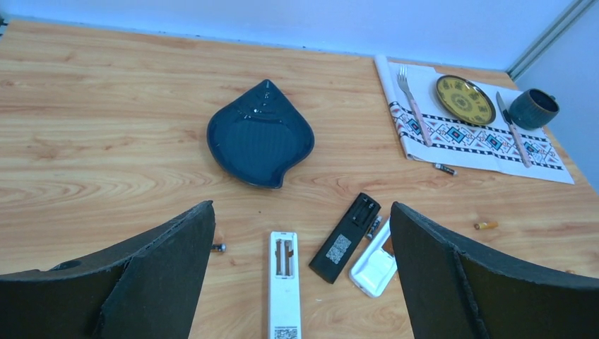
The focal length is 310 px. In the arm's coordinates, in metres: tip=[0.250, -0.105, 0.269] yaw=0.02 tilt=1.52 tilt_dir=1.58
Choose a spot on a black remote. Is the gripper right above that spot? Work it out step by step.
Black remote: at (333, 254)
Where the gripper would land: (252, 314)
Offset right in the picture ≈ 0.099 m
Offset up in the picture ≈ 0.075 m
Picture right, in the arm's axes = (cos(yaw), sin(yaw)) = (cos(0.02), sin(0.02)) = (1.000, 0.020)
Picture up, in the arm's axes = (-sin(yaw), cos(yaw)) = (-0.020, 1.000)
Move = offset right * picture right + offset up * picture up = 0.099 * (1.000, 0.020) + 0.075 * (-0.020, 1.000) = (0.098, 0.077) m
Target = tip + move = (0.250, -0.105) + (0.098, 0.077) = (0.348, -0.028) m
Distance to move = sqrt(0.098^2 + 0.077^2) = 0.125 m
Lined up (within 0.02 m)? 0.125 >= 0.02, so no
